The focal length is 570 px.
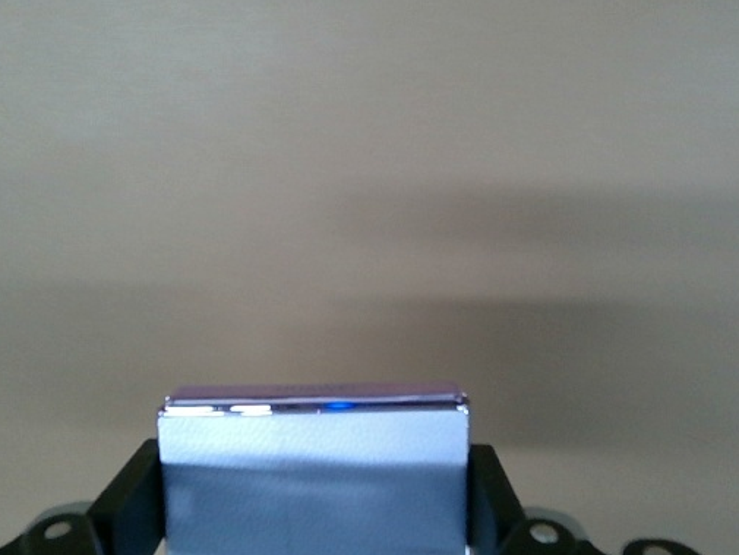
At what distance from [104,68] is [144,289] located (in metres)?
0.125

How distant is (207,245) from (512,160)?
0.178 metres

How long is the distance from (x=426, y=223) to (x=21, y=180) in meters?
0.233

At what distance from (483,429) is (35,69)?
33.0 centimetres

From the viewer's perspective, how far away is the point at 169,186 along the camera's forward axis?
316 millimetres

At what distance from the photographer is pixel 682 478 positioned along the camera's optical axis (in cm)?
35.5

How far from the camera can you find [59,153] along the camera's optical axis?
313 mm

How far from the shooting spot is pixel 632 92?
0.969 feet

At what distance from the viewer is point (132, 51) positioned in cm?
29.7

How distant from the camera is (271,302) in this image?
13.08 inches

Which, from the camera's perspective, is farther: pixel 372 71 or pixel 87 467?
pixel 87 467

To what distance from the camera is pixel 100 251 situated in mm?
327

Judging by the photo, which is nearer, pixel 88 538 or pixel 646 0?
pixel 88 538

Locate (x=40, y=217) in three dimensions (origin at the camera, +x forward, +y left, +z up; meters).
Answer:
(0.322, 0.191, 0.035)

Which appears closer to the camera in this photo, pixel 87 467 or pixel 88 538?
pixel 88 538

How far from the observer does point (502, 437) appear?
0.351 m

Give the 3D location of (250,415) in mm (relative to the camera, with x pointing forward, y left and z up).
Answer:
(135, 28, -33)

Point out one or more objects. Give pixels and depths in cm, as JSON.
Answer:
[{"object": "phone", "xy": [316, 488], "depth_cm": 13.7}]
